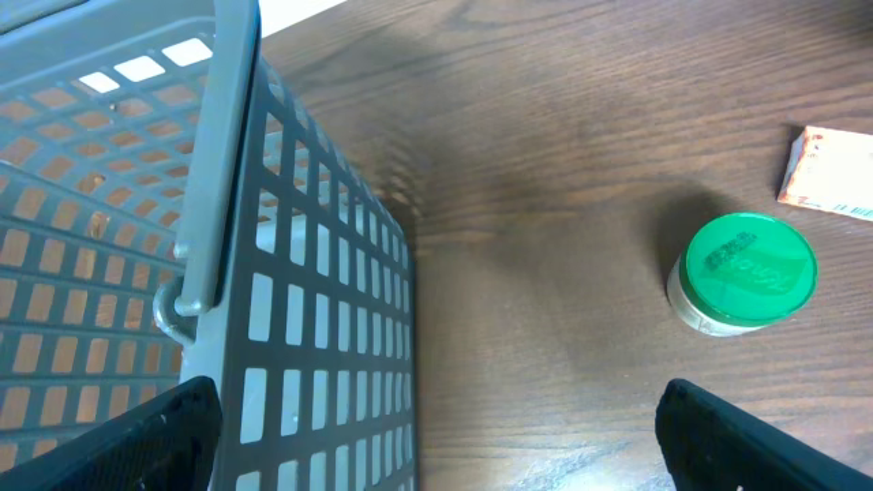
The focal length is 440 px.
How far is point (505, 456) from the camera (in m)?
0.345
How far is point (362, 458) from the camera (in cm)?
23.9
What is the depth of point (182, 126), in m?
0.286
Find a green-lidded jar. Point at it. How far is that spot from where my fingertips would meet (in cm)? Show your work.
Where the fingertips would meet: at (435, 403), depth: about 9.5 cm
Green-lidded jar: at (744, 274), depth: about 24.9 cm
Ahead = object depth - fingertip depth = 24.9 - 9.5 = 15.4 cm
Right of the fingertips: about 17.4 cm
Down from the fingertips: about -1.8 cm
Straight-line distance = sqrt(ahead^2 + right^2 + down^2) = sqrt(15.4^2 + 17.4^2 + (-1.8)^2) = 23.3 cm
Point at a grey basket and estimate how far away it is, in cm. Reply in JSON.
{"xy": [253, 199], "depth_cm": 16.3}
